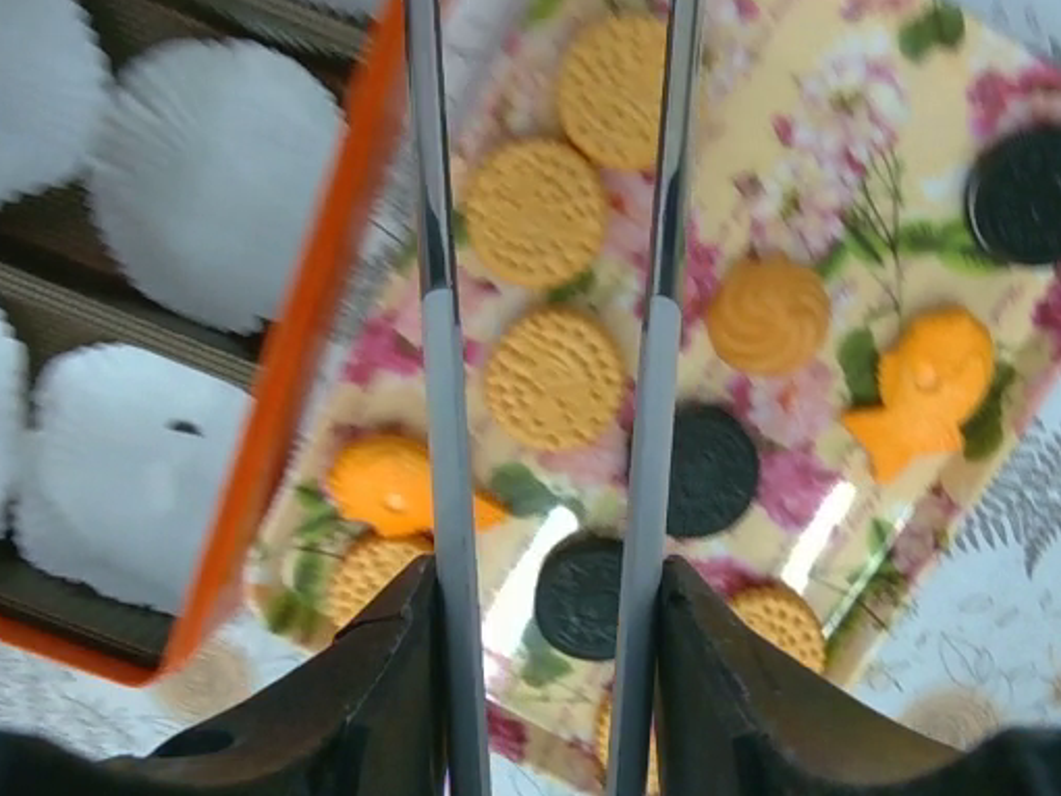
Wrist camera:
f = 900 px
1. Checking: how far is the round tan cookie at (534, 200) from my camera right now? Use cm. Reply in plain English.
About 29.5 centimetres from the camera.
2. Width of the round tan cookie at (534, 200) please. Use cm. Reply in plain English.
Roughly 4.7 centimetres.
3. What depth would a depth sensor at the camera report for the black cookie at (1043, 175)? Use cm. Reply in plain English.
Estimated at 29.0 centimetres.
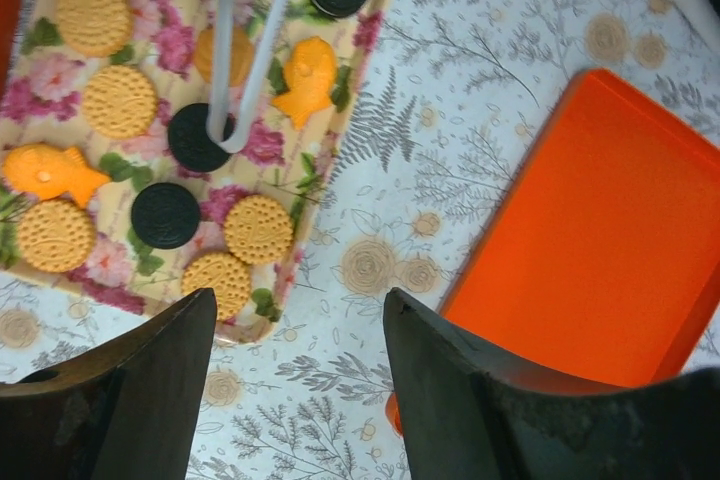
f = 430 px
4. Checking: how far is the floral tray from my camera right now? Use cm. Reply in plain English.
About 30.1 centimetres from the camera.
5. Width of the black cookie at (164, 209) please. Use cm. Reply in plain English.
Roughly 4.6 centimetres.
6. What depth would a depth sensor at the camera report for the black cookie at (164, 209)? Use cm. Reply in plain English.
Estimated at 28.7 centimetres.
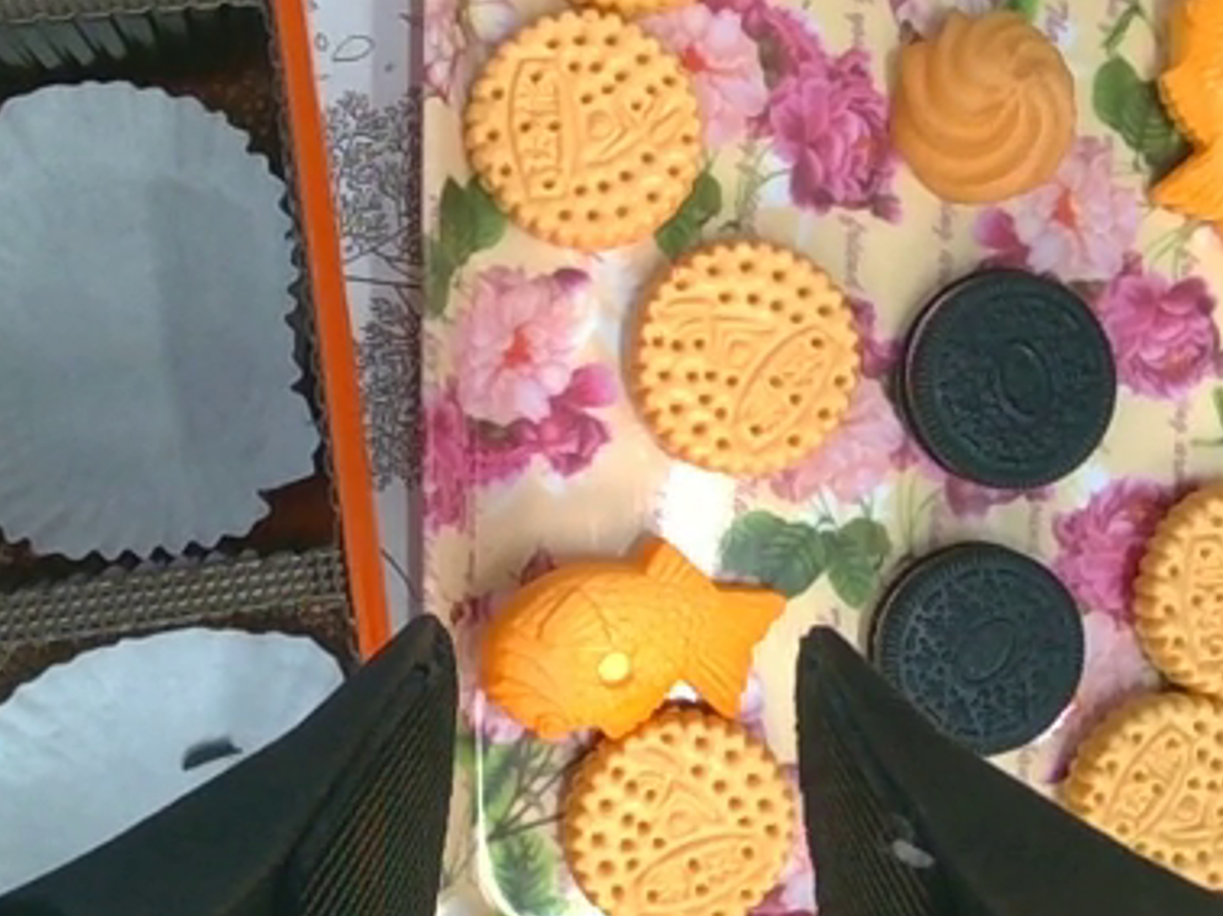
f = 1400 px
7. Checking: how far is the round tan cookie at (580, 118) from my camera right now? Use cm. Reply in plain English.
About 27.8 centimetres from the camera.
8. What depth would a depth sensor at the camera report for the black cookie at (972, 639)? Use cm. Reply in plain English.
Estimated at 29.3 centimetres.
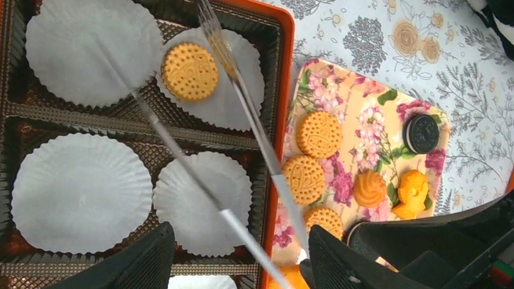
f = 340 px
9. Checking: how far is the round tan cookie at (188, 65) from my camera right now? Use cm. Reply in plain English.
About 28.2 centimetres from the camera.
10. What depth would a depth sensor at the camera report for the black cookie at (420, 128)? Use cm. Reply in plain English.
Estimated at 38.4 centimetres.
